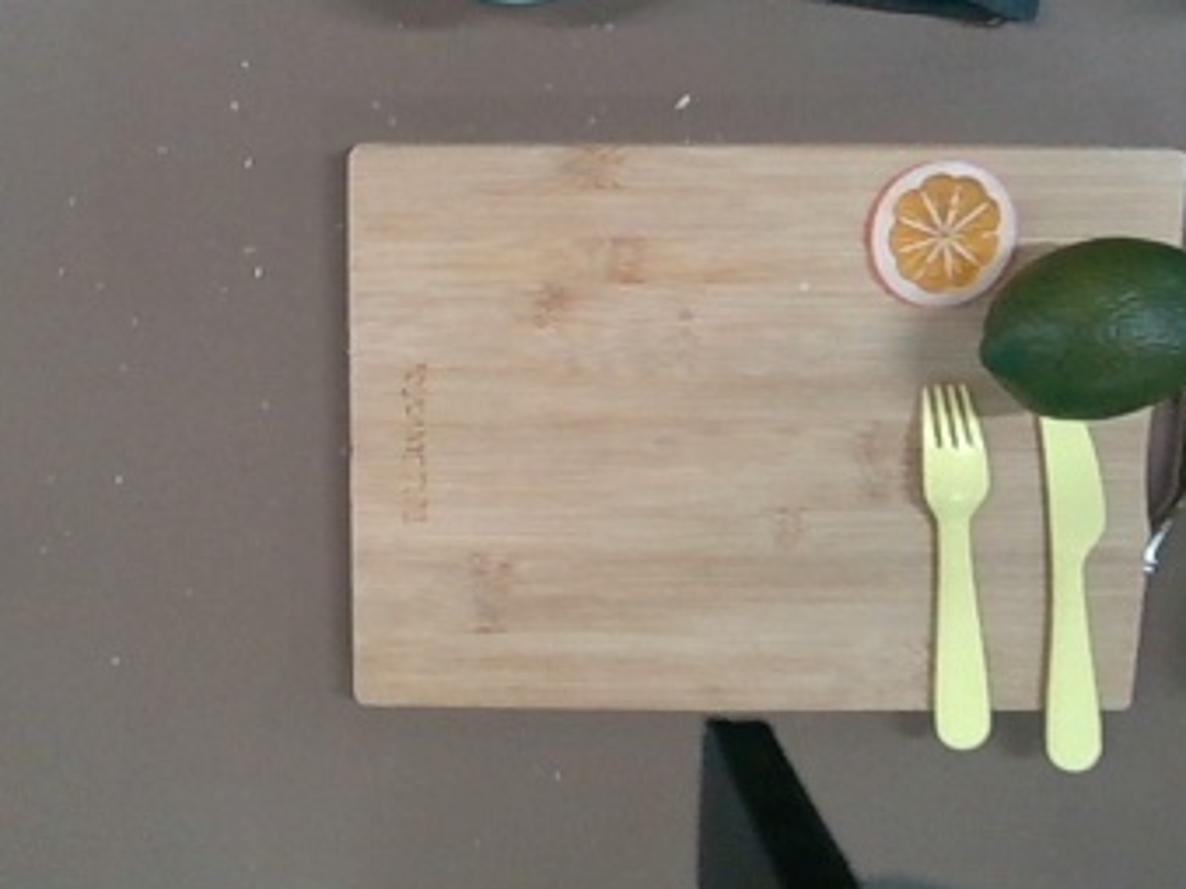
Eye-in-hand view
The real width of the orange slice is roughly 5.7 cm.
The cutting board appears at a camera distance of 54.5 cm.
